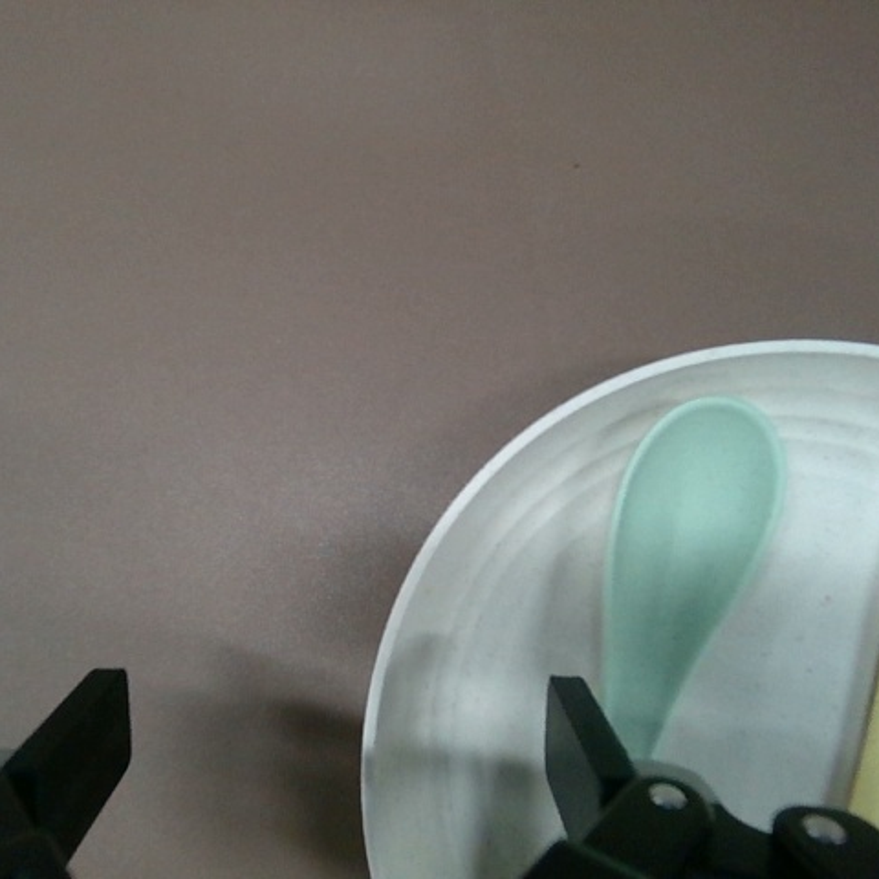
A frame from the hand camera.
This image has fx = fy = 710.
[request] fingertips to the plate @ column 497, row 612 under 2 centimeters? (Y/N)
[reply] N.
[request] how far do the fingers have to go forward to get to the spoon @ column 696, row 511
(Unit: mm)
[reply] Roughly 23 millimeters.
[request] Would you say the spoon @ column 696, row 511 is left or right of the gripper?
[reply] Right.
